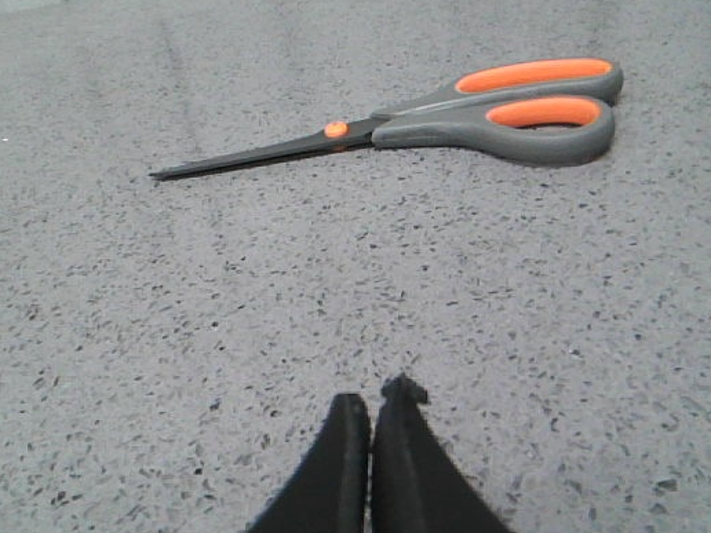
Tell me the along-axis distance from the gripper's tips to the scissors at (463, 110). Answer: about 7.3 inches
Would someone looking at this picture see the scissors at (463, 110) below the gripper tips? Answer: no
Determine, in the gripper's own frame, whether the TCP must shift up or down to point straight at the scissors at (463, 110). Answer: up
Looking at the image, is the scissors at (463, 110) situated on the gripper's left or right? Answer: right
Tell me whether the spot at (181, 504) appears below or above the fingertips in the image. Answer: below
